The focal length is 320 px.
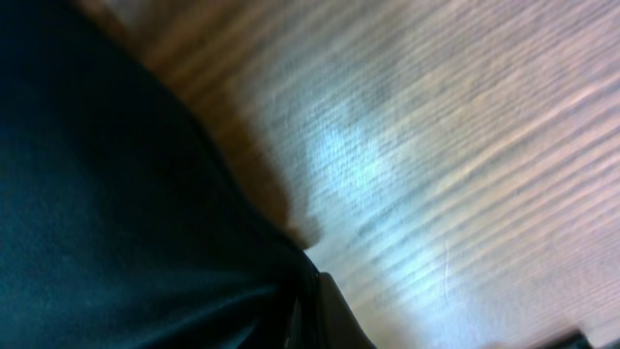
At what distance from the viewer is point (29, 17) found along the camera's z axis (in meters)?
0.065

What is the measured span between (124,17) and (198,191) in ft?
0.159

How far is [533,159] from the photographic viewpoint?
117mm

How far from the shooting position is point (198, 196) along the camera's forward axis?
0.096 metres

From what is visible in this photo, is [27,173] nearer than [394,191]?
Yes

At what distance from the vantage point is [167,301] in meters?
0.110

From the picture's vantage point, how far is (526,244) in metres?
0.148

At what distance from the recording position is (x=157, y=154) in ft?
0.284

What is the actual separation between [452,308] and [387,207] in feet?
0.303

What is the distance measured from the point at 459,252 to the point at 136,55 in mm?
142

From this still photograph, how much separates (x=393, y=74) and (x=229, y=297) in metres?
0.094

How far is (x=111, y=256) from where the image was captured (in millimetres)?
97

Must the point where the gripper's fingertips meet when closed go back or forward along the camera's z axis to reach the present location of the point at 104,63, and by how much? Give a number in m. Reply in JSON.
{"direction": "back", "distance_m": 0.023}

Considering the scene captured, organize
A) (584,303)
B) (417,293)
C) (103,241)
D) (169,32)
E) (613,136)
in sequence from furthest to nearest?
(584,303)
(417,293)
(613,136)
(103,241)
(169,32)

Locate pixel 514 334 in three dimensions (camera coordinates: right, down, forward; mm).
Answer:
(135, 105, 201)

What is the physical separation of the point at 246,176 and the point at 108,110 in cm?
4.0

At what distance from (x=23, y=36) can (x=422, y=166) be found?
0.112m

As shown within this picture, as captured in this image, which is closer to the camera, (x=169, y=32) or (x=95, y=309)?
(x=169, y=32)

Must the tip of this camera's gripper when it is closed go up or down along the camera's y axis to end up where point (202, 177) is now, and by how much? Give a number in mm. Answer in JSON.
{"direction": "up", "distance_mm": 33}

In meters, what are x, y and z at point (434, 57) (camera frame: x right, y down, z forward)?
(0.036, -0.032, 0.087)

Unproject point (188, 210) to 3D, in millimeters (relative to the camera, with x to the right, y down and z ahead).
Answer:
(-37, 12, 97)

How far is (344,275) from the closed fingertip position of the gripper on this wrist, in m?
0.042

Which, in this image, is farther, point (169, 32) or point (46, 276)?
point (46, 276)

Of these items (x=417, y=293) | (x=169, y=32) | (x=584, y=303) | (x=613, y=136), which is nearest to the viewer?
(x=169, y=32)

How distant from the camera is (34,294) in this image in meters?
0.098

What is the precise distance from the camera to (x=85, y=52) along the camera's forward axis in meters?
0.070

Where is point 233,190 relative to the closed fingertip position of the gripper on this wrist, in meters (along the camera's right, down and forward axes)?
(-0.022, -0.029, 0.003)
